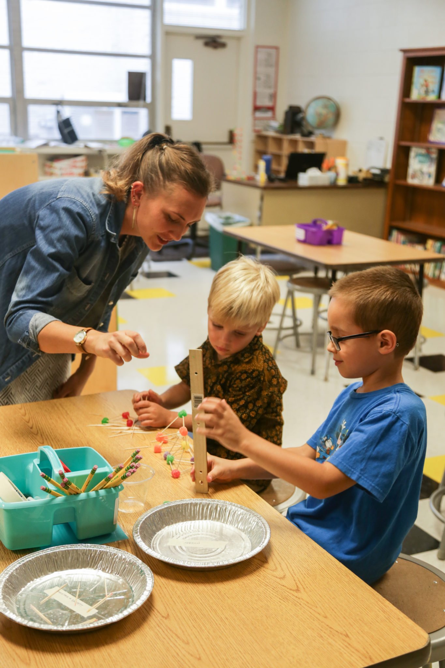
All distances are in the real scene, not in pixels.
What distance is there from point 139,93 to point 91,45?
2.47ft

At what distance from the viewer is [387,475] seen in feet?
3.76

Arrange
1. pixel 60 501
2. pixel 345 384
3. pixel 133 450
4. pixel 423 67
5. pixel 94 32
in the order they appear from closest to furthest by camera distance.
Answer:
pixel 60 501 → pixel 133 450 → pixel 345 384 → pixel 423 67 → pixel 94 32

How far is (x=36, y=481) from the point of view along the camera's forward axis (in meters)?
1.15

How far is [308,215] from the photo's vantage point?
634 cm

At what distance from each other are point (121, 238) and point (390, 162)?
18.9 ft

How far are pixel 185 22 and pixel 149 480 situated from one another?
25.3 ft

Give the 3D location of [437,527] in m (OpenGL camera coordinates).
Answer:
(0.82, -0.74, -2.45)

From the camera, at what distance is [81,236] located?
1497 millimetres

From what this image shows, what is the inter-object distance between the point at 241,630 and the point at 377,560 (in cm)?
49

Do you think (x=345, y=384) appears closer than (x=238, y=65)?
Yes

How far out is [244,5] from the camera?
8.03 m

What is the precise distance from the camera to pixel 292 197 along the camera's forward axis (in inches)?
242

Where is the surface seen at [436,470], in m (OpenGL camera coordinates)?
(0.95, -0.61, -2.86)

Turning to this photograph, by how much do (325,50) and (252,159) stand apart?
1.62 meters

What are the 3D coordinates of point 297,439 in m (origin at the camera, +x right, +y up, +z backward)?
(0.36, -0.51, -3.10)

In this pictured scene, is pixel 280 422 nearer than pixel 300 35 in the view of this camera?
Yes

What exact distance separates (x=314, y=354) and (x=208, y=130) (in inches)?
203

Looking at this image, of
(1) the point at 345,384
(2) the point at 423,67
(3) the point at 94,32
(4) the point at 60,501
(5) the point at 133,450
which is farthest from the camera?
(3) the point at 94,32

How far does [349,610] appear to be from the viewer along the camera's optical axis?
94 cm

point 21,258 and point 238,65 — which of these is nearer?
point 21,258

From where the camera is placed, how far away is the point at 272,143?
26.9ft

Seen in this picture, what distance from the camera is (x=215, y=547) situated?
3.58 ft
